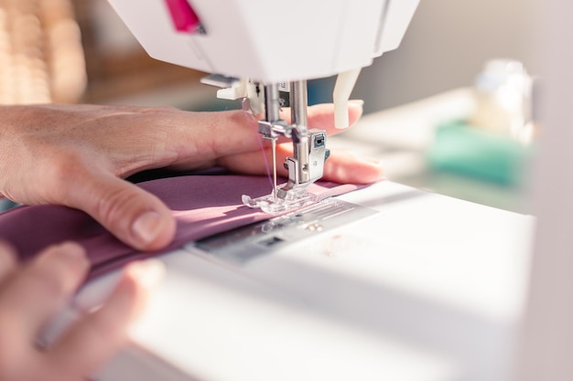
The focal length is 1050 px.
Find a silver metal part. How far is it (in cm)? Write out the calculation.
Pixel: (280, 231)
Opposite edges: (203, 251), (375, 211)
Size in pixels = √((375 - 203)² + (251 - 211)²) = 177 px
Real size ≈ 7.0 cm
Depth = focal length · real size / size in pixels = 1050 · 7.0 / 177 = 41.5 cm
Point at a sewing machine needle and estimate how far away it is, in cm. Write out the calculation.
Pixel: (274, 168)
Opposite edges: (275, 138), (275, 201)
Size in pixels = 201 - 138 = 63 px
Real size ≈ 2.6 cm
Depth = focal length · real size / size in pixels = 1050 · 2.6 / 63 = 43.3 cm
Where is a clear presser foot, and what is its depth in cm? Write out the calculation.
Pixel: (281, 203)
Opposite edges: (243, 203), (318, 197)
Size in pixels = √((318 - 243)² + (203 - 197)²) = 75 px
Real size ≈ 3.1 cm
Depth = focal length · real size / size in pixels = 1050 · 3.1 / 75 = 43.4 cm
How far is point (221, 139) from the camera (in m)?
0.476
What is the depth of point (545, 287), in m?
0.273
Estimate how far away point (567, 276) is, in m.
0.271
